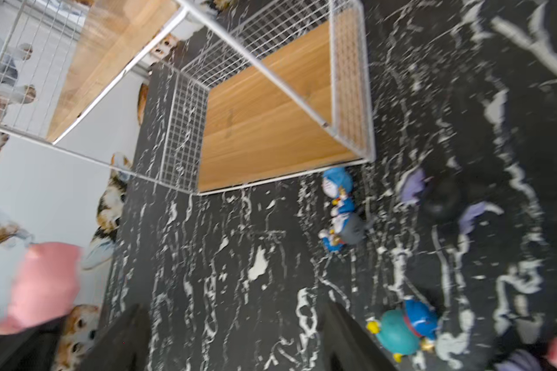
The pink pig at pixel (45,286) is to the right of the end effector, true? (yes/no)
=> No.
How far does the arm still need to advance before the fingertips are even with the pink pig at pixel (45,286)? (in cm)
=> 3.4 centimetres.
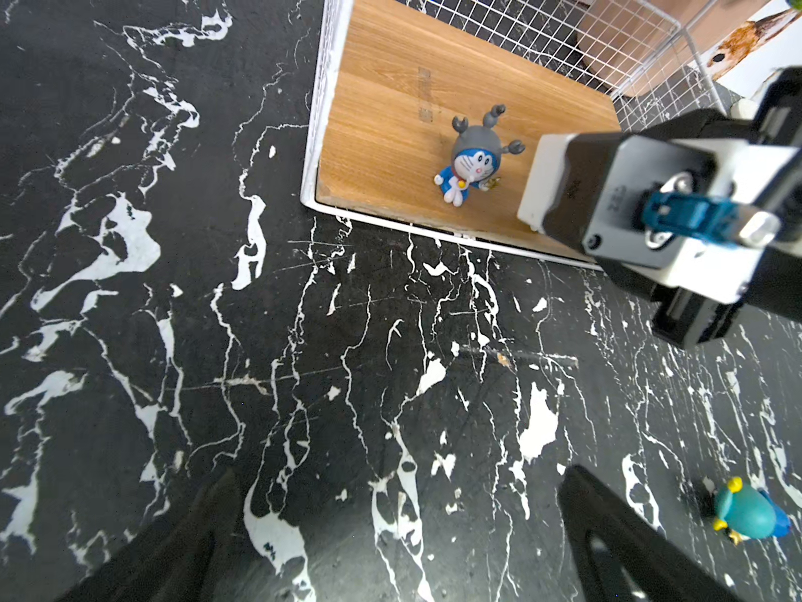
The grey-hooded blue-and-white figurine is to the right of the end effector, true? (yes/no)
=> Yes.
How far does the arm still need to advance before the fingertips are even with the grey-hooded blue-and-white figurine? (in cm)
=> 13.7 centimetres.
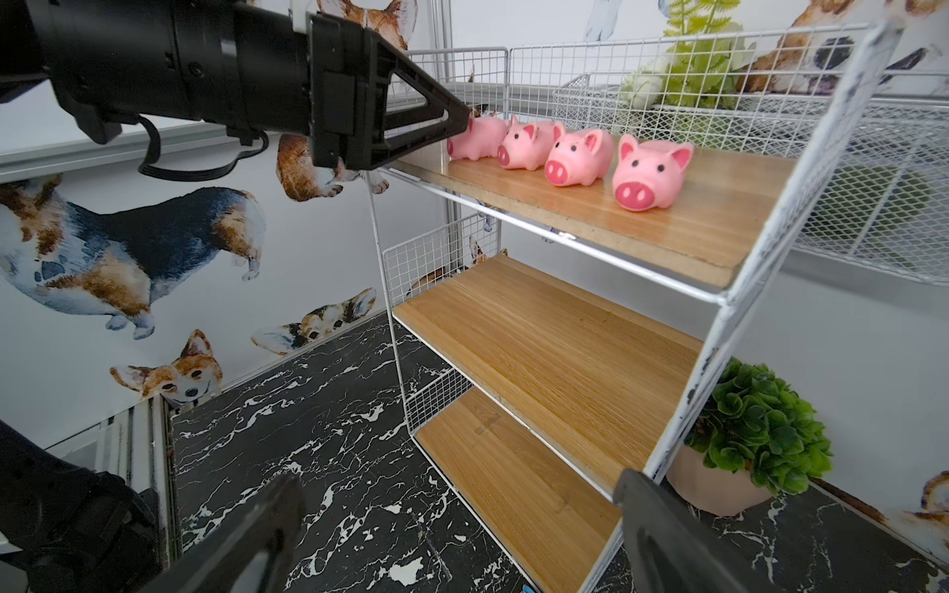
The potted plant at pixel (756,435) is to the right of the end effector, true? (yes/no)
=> Yes.
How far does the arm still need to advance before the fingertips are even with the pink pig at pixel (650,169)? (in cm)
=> 10.6 centimetres.
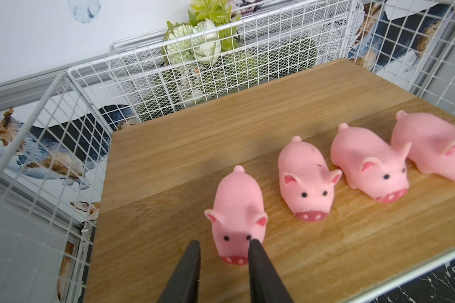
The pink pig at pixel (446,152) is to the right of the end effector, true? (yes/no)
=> Yes.
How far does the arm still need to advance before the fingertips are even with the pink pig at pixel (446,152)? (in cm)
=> 3.4 centimetres.
